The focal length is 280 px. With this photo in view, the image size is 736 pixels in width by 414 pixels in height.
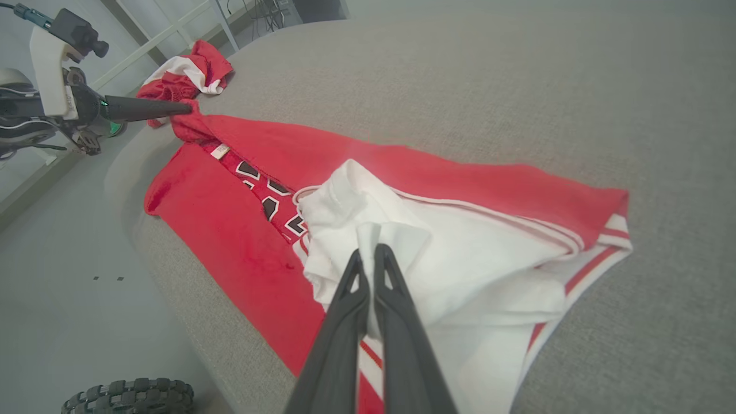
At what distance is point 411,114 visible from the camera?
23.8 centimetres

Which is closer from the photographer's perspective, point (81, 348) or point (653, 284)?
point (653, 284)

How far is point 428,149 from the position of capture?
0.21m

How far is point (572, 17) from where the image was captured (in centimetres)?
25.7

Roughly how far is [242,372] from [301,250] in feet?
0.30

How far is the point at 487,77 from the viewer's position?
235mm

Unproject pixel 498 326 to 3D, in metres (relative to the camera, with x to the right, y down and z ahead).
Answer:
(0.057, 0.042, 0.123)

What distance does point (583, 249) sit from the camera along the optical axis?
130 millimetres

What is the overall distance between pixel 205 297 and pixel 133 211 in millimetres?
232

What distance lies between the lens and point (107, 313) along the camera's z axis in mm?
816

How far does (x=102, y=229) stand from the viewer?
111.2cm

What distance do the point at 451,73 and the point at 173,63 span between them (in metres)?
0.48

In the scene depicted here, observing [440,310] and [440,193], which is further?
[440,193]

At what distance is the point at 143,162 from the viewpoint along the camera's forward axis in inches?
16.60

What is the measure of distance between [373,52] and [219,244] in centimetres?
27.8

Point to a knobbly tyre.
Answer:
[129, 394]

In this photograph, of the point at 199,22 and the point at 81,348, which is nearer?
the point at 81,348

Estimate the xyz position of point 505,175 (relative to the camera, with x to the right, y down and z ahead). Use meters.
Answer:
(0.076, -0.031, 0.156)
